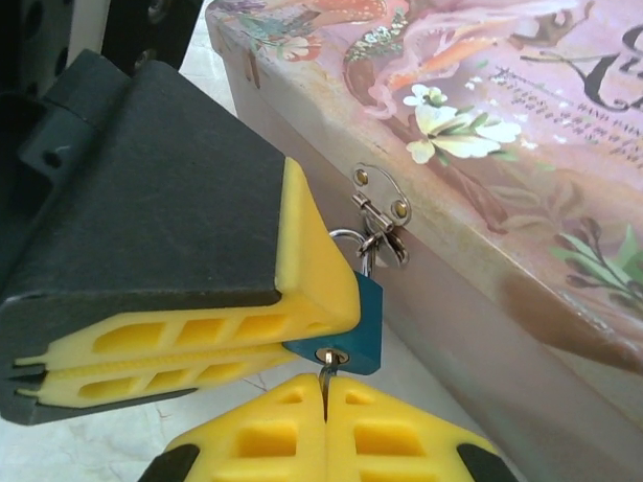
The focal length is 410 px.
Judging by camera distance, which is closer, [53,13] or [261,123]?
[53,13]

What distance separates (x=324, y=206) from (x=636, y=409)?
10.6 cm

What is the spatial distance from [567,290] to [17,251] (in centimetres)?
9.2

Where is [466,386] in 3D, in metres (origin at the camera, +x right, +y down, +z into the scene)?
(0.047, 0.047, 0.133)

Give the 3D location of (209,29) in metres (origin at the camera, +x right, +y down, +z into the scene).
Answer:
(-0.046, -0.086, 0.167)

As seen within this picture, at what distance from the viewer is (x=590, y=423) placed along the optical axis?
87 millimetres

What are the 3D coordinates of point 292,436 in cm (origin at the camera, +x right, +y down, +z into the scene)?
(-0.5, 3.4, 7.1)

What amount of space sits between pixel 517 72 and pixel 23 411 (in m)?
0.147

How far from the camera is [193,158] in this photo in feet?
0.241

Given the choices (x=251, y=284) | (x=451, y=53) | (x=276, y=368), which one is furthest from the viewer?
(x=276, y=368)

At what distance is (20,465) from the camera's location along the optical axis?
146 mm

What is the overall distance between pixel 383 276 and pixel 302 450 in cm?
8.4

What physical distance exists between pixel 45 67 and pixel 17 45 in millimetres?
14

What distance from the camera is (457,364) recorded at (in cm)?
13.0

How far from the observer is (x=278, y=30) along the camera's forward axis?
14.9 cm

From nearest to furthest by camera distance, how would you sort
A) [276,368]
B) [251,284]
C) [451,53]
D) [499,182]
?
[251,284] < [499,182] < [451,53] < [276,368]

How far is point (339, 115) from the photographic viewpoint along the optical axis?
118 millimetres

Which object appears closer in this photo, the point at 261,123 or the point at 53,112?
the point at 53,112

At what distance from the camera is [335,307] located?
83 millimetres

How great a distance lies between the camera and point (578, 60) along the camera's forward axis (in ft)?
0.407

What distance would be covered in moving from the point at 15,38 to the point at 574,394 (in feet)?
0.399

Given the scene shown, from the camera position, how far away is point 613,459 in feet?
0.286

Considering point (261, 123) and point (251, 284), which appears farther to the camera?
point (261, 123)
